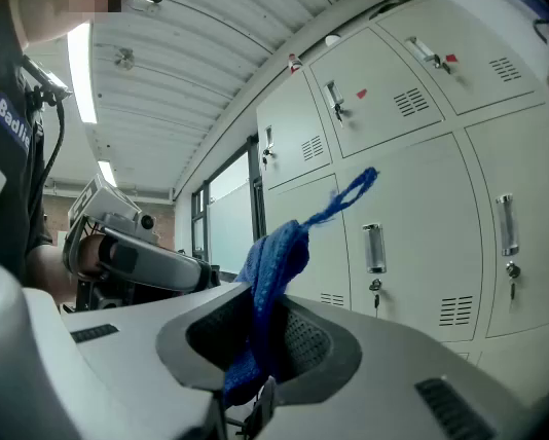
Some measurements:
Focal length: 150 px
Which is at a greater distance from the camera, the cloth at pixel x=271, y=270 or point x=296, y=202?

Point x=296, y=202

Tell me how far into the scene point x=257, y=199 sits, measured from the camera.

1.706 m

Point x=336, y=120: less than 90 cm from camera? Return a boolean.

True

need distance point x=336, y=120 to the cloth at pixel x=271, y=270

0.462 m

